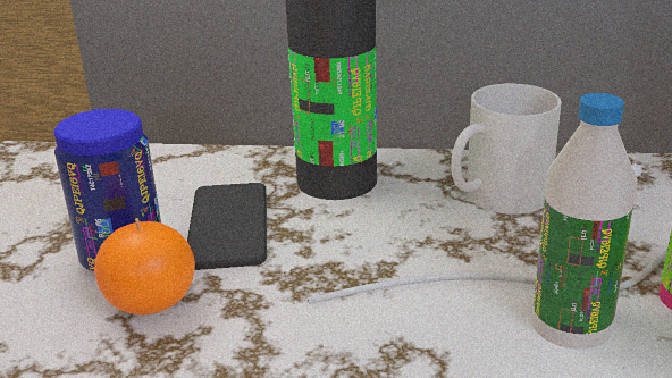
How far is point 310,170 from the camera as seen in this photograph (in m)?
0.828

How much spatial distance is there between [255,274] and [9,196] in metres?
0.317

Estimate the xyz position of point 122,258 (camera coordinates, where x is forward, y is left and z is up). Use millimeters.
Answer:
(630, 166, -54)

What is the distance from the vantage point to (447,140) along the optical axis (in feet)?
4.041

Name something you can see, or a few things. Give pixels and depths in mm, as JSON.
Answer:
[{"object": "jar", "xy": [105, 176], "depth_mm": 672}, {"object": "mug", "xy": [509, 148], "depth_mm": 762}]

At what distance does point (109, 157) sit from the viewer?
66.9 centimetres

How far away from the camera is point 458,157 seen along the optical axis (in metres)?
0.763

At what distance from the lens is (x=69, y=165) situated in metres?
0.670

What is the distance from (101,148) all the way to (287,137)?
2.000 ft

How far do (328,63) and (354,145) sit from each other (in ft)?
0.306

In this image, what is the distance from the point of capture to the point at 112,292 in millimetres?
635

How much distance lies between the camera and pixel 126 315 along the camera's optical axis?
0.670 meters

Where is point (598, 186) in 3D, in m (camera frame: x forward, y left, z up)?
(0.541, -0.184, 0.002)

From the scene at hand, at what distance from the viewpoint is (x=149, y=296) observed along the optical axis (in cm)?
63.4

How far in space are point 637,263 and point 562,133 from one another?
528mm
